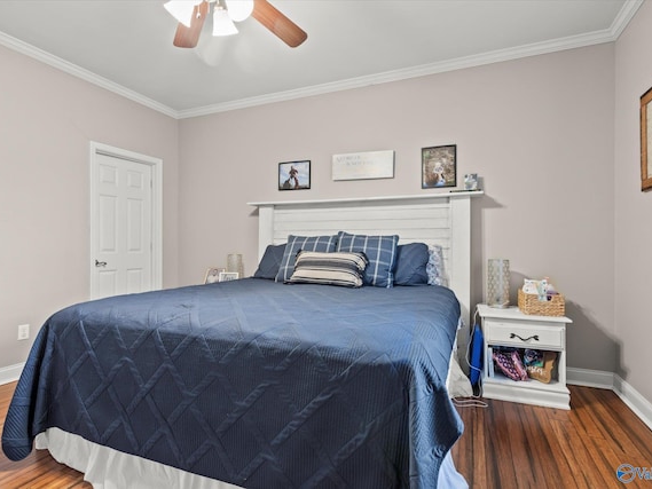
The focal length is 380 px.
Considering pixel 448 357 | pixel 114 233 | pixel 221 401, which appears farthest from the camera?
pixel 114 233

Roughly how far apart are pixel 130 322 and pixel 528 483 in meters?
1.79

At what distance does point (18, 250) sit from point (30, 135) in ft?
2.96

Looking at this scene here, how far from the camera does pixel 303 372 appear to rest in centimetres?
120

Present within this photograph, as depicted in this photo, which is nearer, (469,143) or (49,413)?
(49,413)

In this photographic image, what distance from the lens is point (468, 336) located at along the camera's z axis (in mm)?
2922

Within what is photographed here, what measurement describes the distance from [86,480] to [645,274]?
3080 millimetres

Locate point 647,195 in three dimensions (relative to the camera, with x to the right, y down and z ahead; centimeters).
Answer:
(189, -29, 223)

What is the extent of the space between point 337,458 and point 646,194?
237 cm

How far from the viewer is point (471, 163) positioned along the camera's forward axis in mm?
3109

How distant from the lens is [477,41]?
2841 millimetres

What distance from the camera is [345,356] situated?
1.17 metres

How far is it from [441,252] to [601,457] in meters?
1.64

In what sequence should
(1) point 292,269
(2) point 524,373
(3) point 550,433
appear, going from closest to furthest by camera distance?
(3) point 550,433 < (2) point 524,373 < (1) point 292,269

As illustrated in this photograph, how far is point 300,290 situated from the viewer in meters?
2.45

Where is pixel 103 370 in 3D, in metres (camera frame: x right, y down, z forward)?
(-0.92, 0.52, 1.53)

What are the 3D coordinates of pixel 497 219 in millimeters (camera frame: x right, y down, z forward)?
(1365, -200, 3009)

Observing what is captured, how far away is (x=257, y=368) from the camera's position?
4.17ft

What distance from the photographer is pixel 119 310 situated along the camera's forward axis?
1.64 metres

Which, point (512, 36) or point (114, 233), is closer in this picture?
point (512, 36)

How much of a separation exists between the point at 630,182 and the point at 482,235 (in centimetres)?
98

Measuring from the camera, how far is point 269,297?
6.89ft

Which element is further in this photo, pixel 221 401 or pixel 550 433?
pixel 550 433
